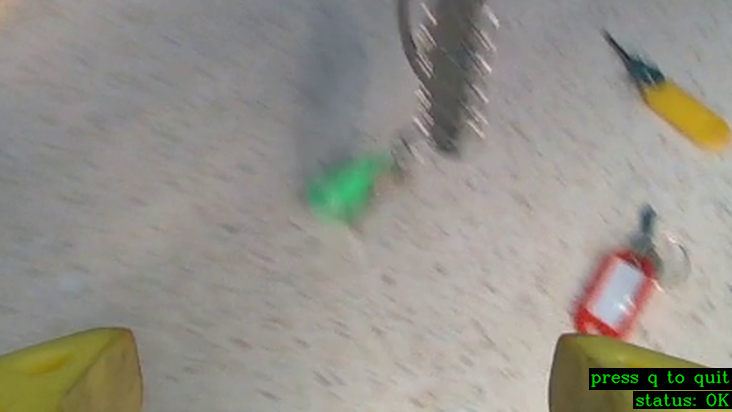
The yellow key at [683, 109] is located 0.316 m from the end effector's fingertips.
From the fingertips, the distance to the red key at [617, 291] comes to 0.244 m.
